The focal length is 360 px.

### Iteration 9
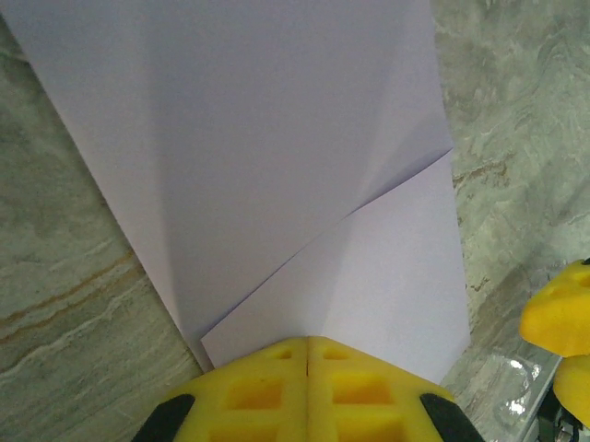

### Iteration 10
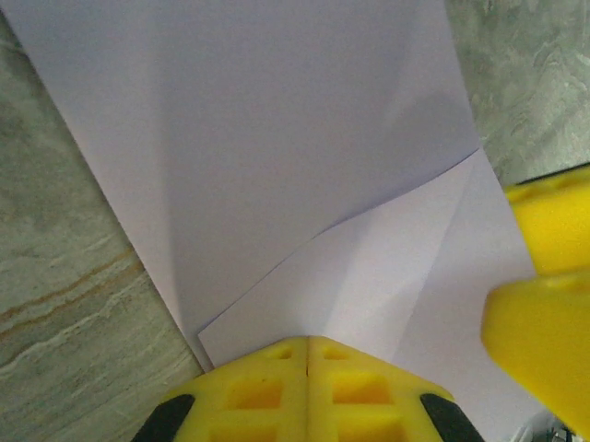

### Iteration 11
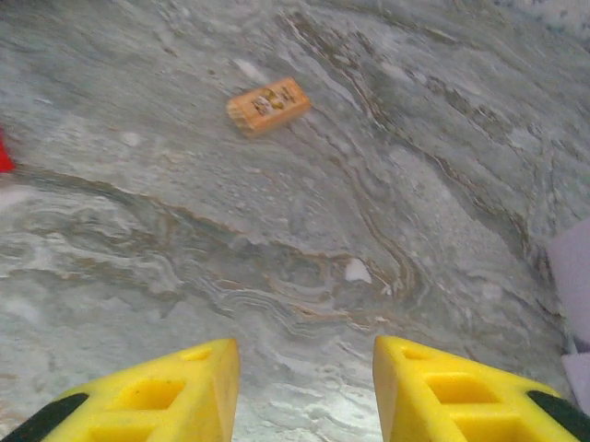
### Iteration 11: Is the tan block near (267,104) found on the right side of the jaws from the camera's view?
no

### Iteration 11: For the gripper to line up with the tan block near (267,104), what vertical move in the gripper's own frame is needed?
34 millimetres up

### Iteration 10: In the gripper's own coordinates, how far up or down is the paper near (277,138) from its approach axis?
54 millimetres up

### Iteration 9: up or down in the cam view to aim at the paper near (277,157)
up

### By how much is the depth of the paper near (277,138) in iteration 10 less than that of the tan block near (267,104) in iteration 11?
191 millimetres

